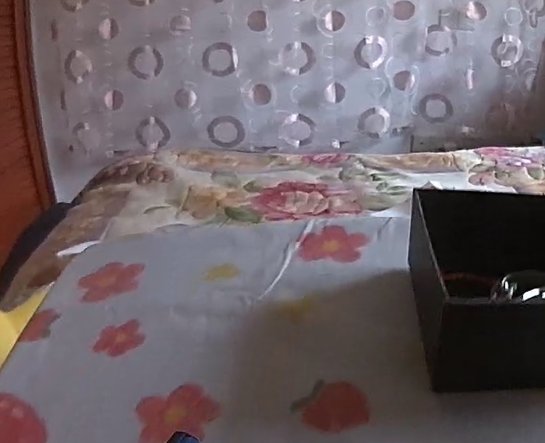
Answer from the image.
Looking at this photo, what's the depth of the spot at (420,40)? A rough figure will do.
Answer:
76 in
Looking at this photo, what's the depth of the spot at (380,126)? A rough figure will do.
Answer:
83 in
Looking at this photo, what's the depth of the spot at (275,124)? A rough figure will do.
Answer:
83 in
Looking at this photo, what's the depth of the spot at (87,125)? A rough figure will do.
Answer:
82 in
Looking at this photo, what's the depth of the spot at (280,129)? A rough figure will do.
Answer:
83 in
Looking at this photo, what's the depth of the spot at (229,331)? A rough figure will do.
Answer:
11 in
